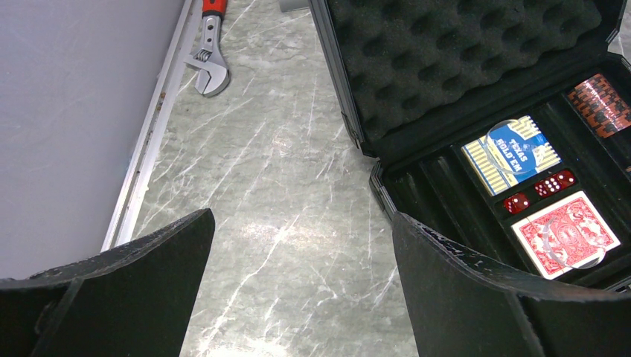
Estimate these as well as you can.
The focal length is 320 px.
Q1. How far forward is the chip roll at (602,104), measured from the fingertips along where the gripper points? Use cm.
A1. 21.4 centimetres.

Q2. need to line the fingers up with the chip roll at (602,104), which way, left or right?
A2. Right.

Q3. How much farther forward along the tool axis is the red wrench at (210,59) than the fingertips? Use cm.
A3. 33.0 centimetres.

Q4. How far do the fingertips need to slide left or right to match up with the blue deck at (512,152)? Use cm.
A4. Right: 22.7 centimetres.

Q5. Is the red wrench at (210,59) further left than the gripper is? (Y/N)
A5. Y.

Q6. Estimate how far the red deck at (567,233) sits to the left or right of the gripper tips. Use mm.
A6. Right: 273 millimetres.

